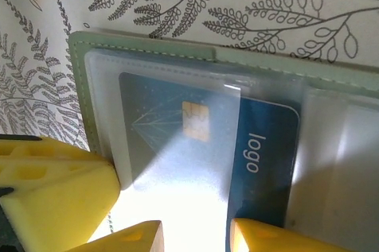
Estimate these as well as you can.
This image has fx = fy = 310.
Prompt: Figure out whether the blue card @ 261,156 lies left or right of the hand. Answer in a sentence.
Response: Compared with the jaws, the blue card @ 261,156 is off to the right.

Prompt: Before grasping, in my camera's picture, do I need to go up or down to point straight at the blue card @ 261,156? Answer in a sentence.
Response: In the wrist camera image, pointing straight at the blue card @ 261,156 requires the gripper to move up.

